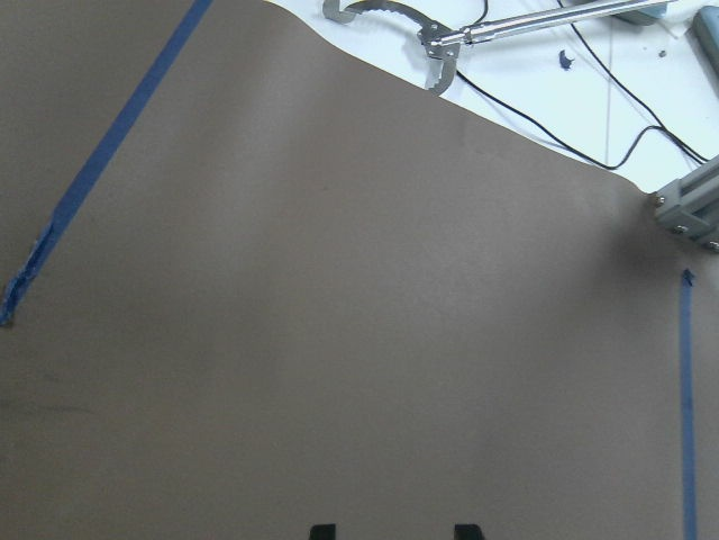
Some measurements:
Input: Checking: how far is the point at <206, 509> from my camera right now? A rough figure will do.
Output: Close to 0.24 m.
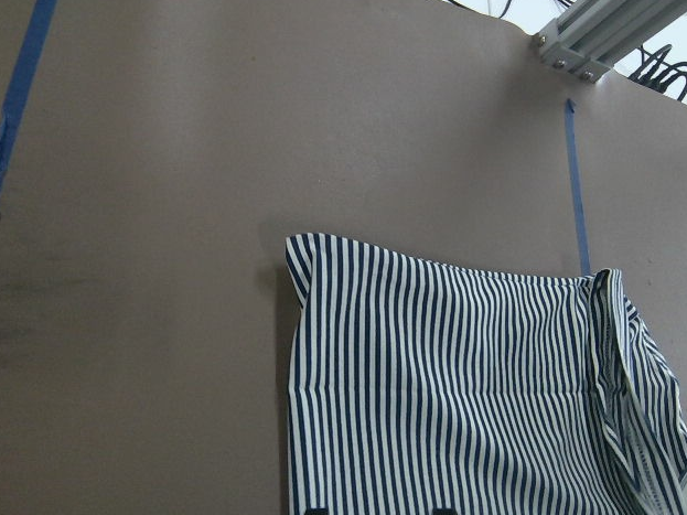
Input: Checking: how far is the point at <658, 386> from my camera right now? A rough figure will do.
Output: Close to 0.39 m.
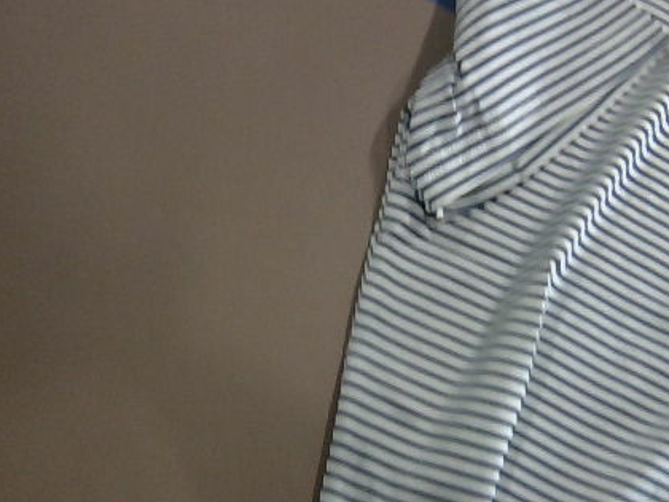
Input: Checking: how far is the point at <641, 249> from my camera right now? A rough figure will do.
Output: Close to 0.37 m.
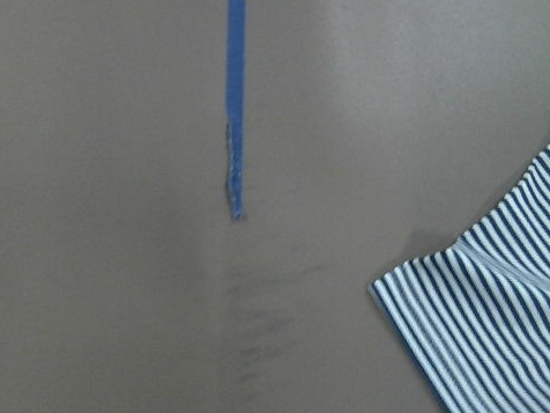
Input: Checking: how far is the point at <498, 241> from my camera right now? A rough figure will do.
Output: Close to 0.30 m.
